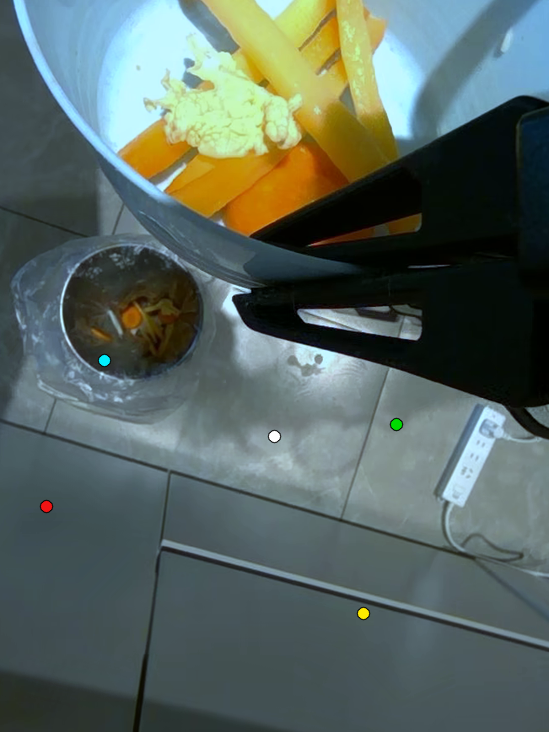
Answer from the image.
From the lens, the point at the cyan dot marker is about 0.77 m away.
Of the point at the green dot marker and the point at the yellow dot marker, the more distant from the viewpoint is the point at the green dot marker.
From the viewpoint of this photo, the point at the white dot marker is 1.08 m away.
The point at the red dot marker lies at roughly 0.63 m from the camera.
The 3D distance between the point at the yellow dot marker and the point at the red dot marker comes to 0.37 m.
